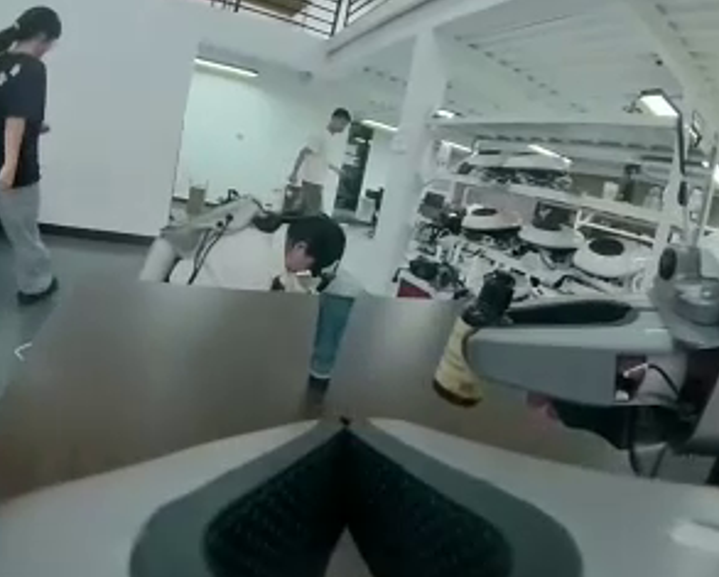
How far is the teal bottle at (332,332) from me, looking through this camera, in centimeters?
The estimated depth of the teal bottle at (332,332) from the camera is 39.0 centimeters.
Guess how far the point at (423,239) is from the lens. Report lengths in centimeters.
The z-distance from the camera to the point at (423,239) is 269.0 centimeters.
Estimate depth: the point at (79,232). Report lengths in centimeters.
The point at (79,232) sits 274.5 centimeters from the camera.
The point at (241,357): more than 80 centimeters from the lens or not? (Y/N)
N
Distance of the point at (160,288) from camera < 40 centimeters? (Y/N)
N
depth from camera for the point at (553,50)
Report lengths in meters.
The z-distance from the camera to the point at (553,50) is 2.806 meters.
